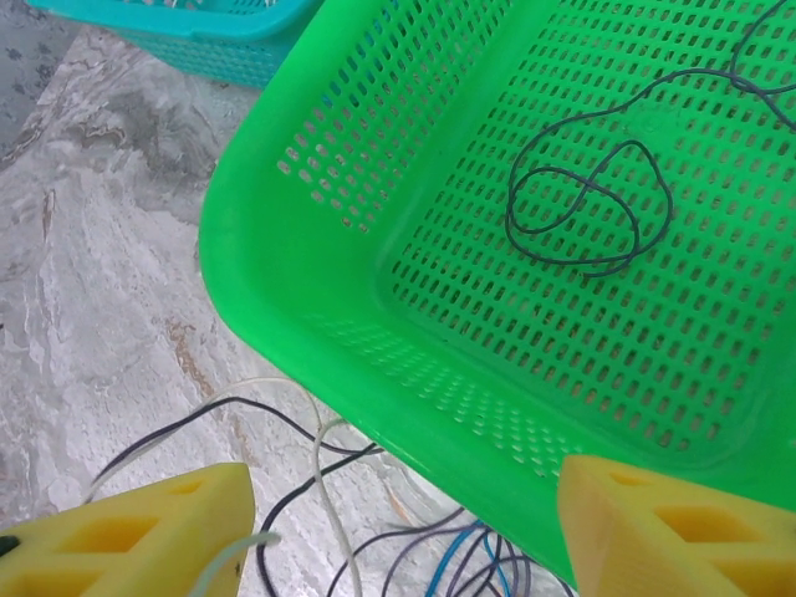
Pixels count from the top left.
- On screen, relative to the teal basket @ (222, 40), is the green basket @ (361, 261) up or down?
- down
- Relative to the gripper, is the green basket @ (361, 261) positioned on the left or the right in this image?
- left
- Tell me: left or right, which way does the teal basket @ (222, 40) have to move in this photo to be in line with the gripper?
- right
